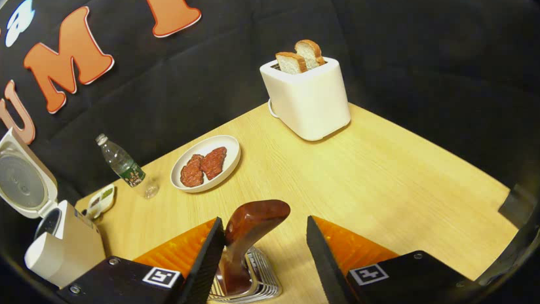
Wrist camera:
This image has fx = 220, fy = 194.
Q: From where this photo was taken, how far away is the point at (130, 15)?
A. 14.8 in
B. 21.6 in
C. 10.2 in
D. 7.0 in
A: A
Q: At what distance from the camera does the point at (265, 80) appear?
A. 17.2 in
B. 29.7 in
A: A
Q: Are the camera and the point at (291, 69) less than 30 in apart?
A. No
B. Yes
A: B
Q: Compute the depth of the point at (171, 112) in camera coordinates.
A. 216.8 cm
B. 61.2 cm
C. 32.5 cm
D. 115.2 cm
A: B
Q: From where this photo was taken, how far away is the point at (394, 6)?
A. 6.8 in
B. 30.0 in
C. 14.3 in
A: C
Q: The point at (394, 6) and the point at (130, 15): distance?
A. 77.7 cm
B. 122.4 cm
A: A
